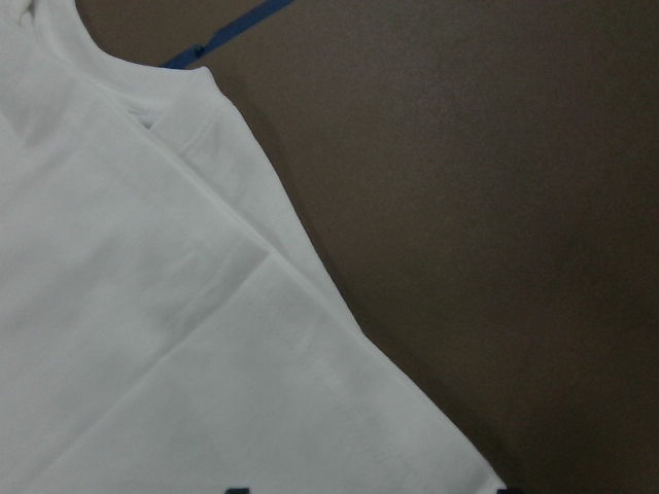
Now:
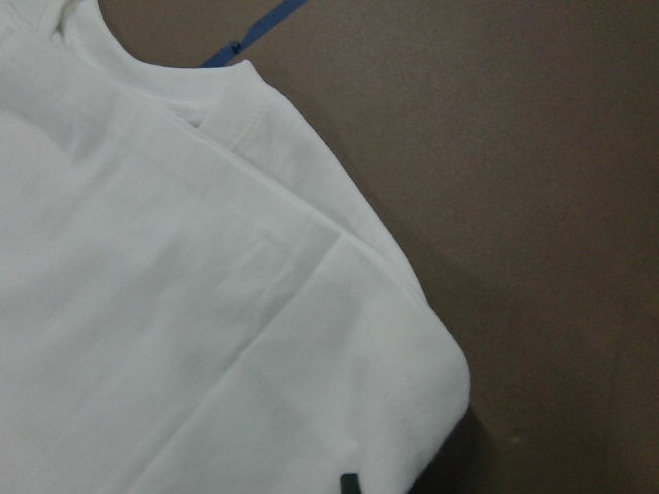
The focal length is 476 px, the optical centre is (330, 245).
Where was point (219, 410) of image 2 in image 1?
[131, 414]
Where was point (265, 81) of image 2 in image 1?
[220, 90]
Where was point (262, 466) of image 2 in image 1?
[164, 474]
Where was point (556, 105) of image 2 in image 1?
[491, 150]
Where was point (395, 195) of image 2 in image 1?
[329, 220]
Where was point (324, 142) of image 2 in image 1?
[269, 158]
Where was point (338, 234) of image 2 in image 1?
[266, 253]
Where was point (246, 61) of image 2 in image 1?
[204, 67]
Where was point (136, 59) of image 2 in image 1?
[101, 49]
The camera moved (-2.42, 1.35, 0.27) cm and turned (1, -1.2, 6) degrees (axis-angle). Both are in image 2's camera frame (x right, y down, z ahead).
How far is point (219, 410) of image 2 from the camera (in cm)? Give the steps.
Match in image 1: (131, 414)
Lens distortion: small
With the camera's turn undone = (131, 414) rotated by (-1, 1.2, -6) degrees = (160, 441)
Parallax in x = 160 − 219 = -59 px
Pixels from centre = 160 − 330 = -170 px
Depth = (focal length × move right − pixels from centre × move ahead) / parallax = (476 × (-2.42) − (-170) × 0.27) / (-59) = (-1151.92 − (-45.9)) / (-59) = -1106.02 / (-59) = 18.7 cm
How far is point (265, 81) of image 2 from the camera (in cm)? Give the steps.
Match in image 1: (220, 90)
Lens distortion: small
With the camera's turn undone = (220, 90) rotated by (-1, 1.2, -6) degrees = (216, 112)
Parallax in x = 216 − 265 = -49 px
Pixels from centre = 216 − 330 = -114 px
Depth = (focal length × move right − pixels from centre × move ahead) / parallax = (476 × (-2.42) − (-114) × 0.27) / (-49) = (-1151.92 − (-30.78)) / (-49) = -1121.14 / (-49) = 22.9 cm
